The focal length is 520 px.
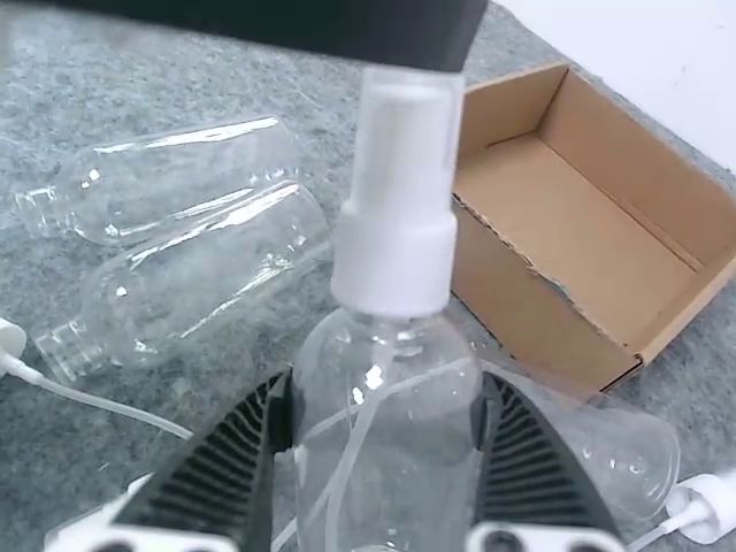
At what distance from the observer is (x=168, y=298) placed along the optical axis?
227mm

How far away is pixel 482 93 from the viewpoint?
289mm

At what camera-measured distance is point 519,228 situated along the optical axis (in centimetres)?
31.1

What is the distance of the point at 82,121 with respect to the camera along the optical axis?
0.275 m

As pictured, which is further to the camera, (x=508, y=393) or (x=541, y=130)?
(x=541, y=130)

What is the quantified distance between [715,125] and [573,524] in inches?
17.09

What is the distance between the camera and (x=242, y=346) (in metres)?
0.222

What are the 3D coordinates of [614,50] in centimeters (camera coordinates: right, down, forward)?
(19.8, -19.1, 43.9)

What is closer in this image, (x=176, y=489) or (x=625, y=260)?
(x=176, y=489)

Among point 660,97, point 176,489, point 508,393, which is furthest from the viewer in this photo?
point 660,97

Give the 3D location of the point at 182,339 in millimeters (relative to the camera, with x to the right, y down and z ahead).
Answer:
(-82, 26, 217)

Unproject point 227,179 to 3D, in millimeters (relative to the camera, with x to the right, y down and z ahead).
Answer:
(-81, -51, 276)

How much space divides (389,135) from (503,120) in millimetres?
260

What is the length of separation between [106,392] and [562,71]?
0.310 metres

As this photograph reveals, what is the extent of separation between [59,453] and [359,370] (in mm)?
137

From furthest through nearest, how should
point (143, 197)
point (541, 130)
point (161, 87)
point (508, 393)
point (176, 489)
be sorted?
point (541, 130) → point (161, 87) → point (143, 197) → point (508, 393) → point (176, 489)

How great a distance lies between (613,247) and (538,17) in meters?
0.266

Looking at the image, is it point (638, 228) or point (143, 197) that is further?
point (638, 228)

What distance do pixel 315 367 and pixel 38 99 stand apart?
0.262 meters

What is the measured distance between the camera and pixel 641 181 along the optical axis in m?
0.324

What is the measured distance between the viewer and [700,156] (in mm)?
427

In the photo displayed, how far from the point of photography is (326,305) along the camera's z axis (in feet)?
0.806

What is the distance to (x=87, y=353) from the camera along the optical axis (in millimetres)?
203
